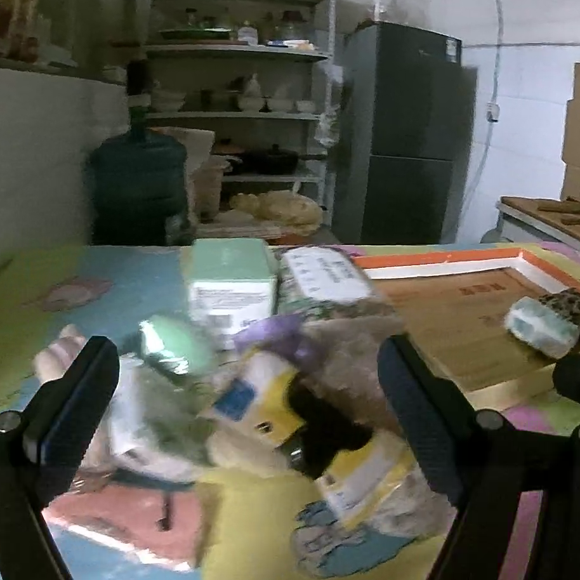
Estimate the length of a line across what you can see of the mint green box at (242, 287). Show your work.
Real size ≈ 6.8 cm
Edge pixels: (186, 289), (276, 287)
Size in pixels = √((276 - 186)² + (289 - 287)²) = 90 px
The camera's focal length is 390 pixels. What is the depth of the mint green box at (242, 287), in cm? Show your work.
Distance from the camera = focal length × real size / size in pixels = 390 × 6.8 / 90 = 29.5 cm
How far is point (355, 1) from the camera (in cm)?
214.6
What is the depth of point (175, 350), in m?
0.263
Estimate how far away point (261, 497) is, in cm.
17.8
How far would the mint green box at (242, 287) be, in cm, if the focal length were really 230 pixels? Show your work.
Distance from the camera = focal length × real size / size in pixels = 230 × 6.8 / 90 = 17.4 cm
